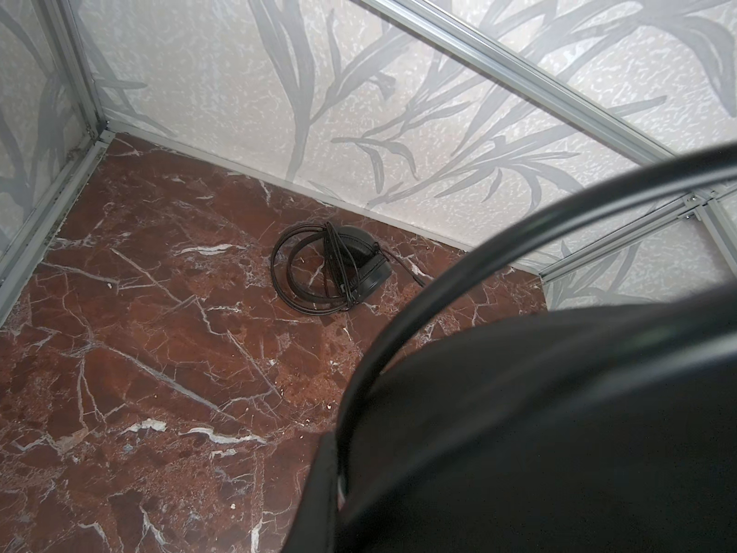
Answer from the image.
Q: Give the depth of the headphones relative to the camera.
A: 595 millimetres, roughly.
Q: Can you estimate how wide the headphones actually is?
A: Something like 204 millimetres.
